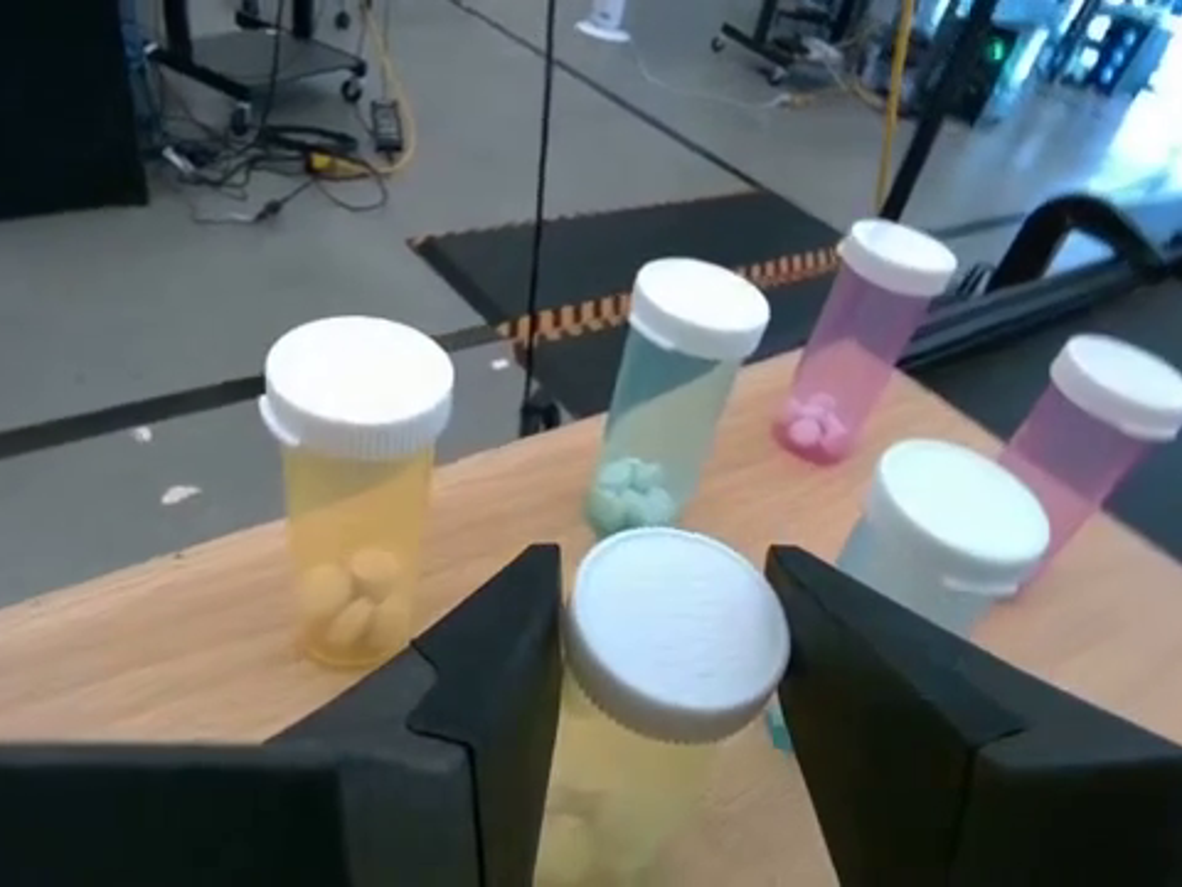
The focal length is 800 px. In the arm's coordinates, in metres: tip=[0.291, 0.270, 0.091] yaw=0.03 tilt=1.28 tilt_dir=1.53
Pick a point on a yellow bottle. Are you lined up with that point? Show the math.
Yellow bottle: at (668, 646)
Spot straight below the gripper: (656, 591)
Gap right in the picture ≈ -0.003 m
Gap up in the picture ≈ -0.019 m
Picture right, in the arm's axes = (cos(yaw), sin(yaw)) = (cos(0.03), sin(0.03)) = (1.000, 0.030)
Picture up, in the arm's axes = (-sin(yaw), cos(yaw)) = (-0.030, 1.000)
Move = gap right × picture right + gap up × picture up = -0.003 × (1.000, 0.030) + (-0.019) × (-0.030, 1.000) = (-0.002, -0.019) m
Target = tip + move = (0.291, 0.270) + (-0.002, -0.019) = (0.289, 0.251) m
Distance to move = √((-0.002)² + (-0.019)²) = 0.019 m
Lined up (within 0.02 m)? 0.019 < 0.02, so yes
